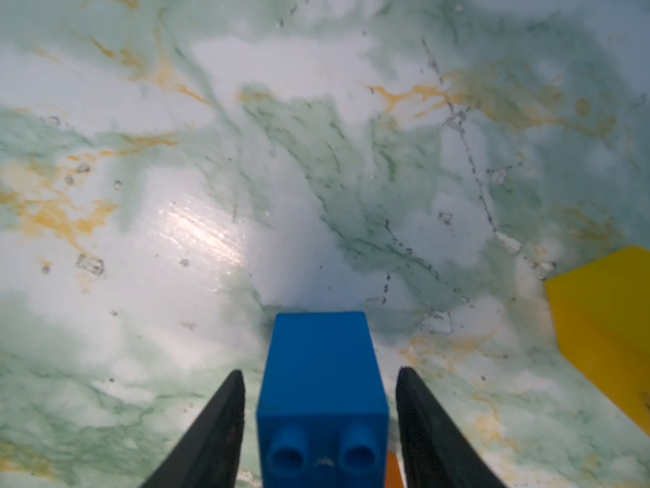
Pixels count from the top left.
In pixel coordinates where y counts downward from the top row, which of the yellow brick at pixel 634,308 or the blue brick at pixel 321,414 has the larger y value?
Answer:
the blue brick
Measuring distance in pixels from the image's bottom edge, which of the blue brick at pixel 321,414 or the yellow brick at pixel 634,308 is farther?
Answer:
the yellow brick
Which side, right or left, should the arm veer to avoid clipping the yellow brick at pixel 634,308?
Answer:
left
